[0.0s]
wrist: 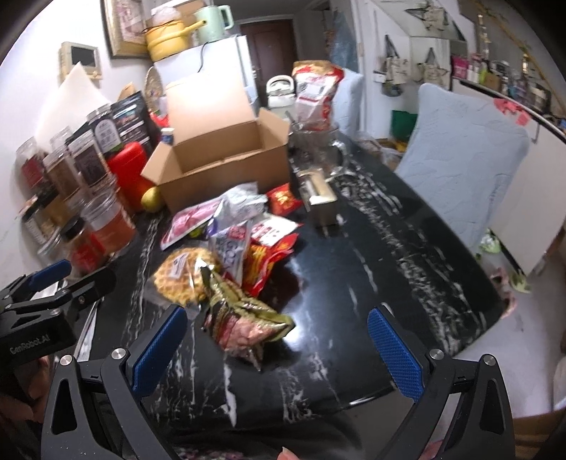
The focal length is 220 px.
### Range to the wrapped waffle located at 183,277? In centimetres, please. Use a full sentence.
Judging by eye, the wrapped waffle located at 183,277 is 24.9 cm from the camera.

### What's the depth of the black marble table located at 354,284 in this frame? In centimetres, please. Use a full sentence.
The black marble table located at 354,284 appears at a camera distance of 24.7 cm.

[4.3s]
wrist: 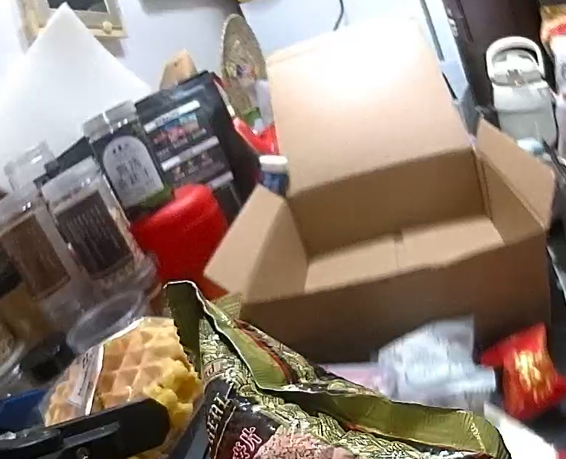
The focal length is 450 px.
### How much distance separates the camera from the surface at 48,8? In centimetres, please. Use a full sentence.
The surface at 48,8 lies at roughly 57.6 cm from the camera.

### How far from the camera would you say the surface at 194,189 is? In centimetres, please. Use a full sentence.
The camera sees the surface at 194,189 at a depth of 47.7 cm.

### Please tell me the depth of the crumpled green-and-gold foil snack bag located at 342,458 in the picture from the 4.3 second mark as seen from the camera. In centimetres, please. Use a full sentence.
The picture puts the crumpled green-and-gold foil snack bag located at 342,458 in the picture from the 4.3 second mark at a depth of 7.2 cm.

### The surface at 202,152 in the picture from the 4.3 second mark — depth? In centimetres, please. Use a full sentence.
The depth of the surface at 202,152 in the picture from the 4.3 second mark is 55.0 cm.

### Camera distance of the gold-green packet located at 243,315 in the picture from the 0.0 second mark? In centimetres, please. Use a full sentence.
From where the picture was taken, the gold-green packet located at 243,315 in the picture from the 0.0 second mark is about 17.8 cm away.

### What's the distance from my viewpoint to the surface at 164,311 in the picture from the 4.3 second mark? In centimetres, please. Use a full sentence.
Relative to the camera, the surface at 164,311 in the picture from the 4.3 second mark sits at a depth of 43.4 cm.

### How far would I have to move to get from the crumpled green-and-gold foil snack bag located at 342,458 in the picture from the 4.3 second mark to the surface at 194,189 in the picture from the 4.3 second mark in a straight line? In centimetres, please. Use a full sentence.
The Euclidean distance from the crumpled green-and-gold foil snack bag located at 342,458 in the picture from the 4.3 second mark to the surface at 194,189 in the picture from the 4.3 second mark measures 42.7 cm.

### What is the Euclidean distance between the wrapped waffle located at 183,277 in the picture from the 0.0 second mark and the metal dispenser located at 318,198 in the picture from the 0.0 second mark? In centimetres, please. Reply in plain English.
Straight-line distance, the wrapped waffle located at 183,277 in the picture from the 0.0 second mark to the metal dispenser located at 318,198 in the picture from the 0.0 second mark: 20.9 cm.

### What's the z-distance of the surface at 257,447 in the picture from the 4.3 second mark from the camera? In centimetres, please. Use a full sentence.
Along the camera's viewing axis, the surface at 257,447 in the picture from the 4.3 second mark is 8.2 cm out.

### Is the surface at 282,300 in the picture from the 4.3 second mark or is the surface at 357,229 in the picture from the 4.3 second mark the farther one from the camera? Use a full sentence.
When the surface at 282,300 in the picture from the 4.3 second mark and the surface at 357,229 in the picture from the 4.3 second mark are compared by camera distance, the farther is the surface at 357,229 in the picture from the 4.3 second mark.

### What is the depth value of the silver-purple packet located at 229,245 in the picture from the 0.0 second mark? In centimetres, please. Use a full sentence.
Judging by eye, the silver-purple packet located at 229,245 in the picture from the 0.0 second mark is 22.9 cm from the camera.

